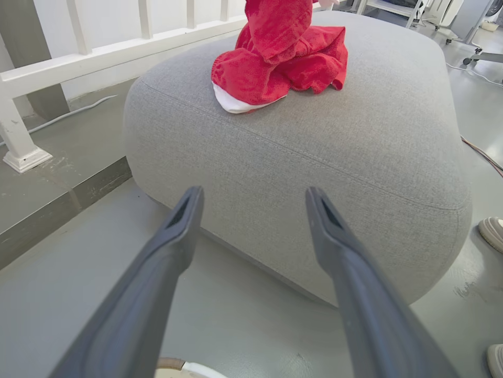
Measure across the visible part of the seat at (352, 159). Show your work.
True span ≈ 50.1 cm
Edge pixels: (163, 204), (459, 135)
Span in pixels = √((459 - 163)² + (204 - 135)²) = 304 px
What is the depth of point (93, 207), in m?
0.587
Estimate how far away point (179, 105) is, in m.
0.368
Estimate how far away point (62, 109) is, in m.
0.745
